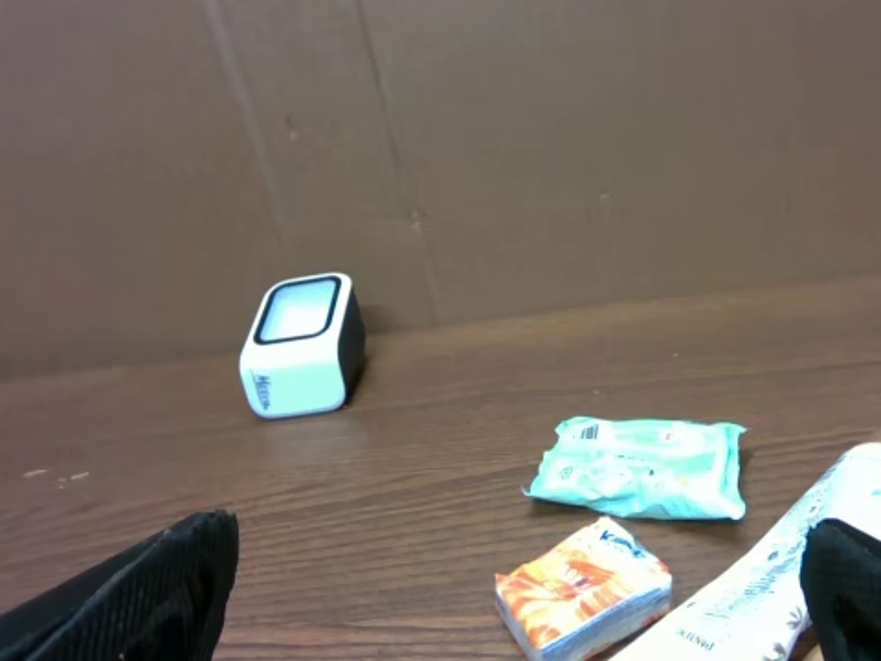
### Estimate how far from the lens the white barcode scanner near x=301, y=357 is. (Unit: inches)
20.3

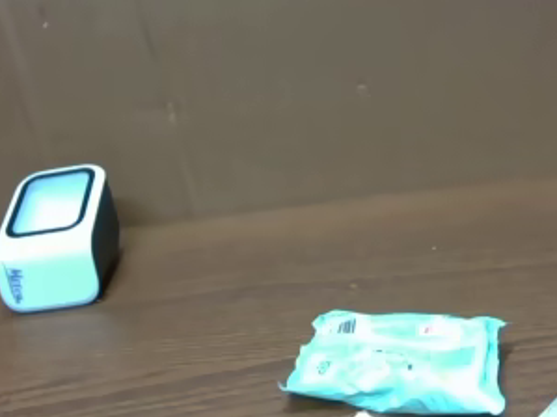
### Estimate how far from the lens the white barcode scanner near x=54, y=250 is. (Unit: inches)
20.3

